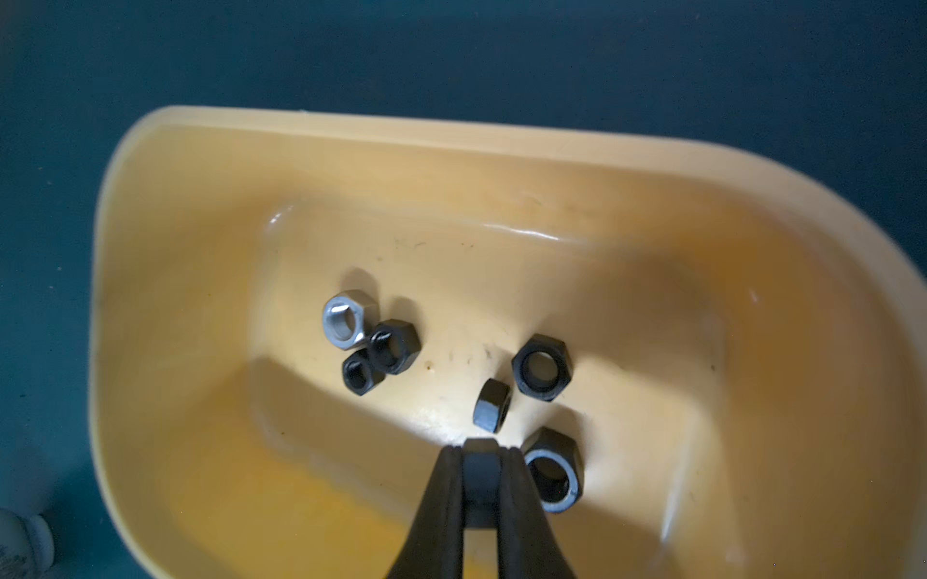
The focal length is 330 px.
(1) Is the grey nut located at (352, 310) under 10 mm across? Return a boolean.
Solution: False
(2) To reach the black nut located at (542, 382), which way would the grey nut located at (352, 310) need to slide across the image, right or left?
Solution: Right
